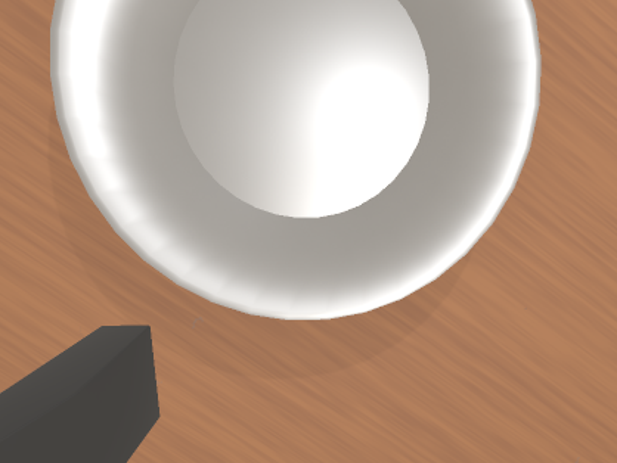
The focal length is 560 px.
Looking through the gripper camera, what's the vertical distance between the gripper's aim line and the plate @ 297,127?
45 mm up.
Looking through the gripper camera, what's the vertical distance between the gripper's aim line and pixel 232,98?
55 mm up.
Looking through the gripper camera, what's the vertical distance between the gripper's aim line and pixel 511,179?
29 mm up.
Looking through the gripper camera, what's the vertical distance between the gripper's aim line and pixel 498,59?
67 mm up.
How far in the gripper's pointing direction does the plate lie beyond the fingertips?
103 mm.
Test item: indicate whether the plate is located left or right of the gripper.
Left.
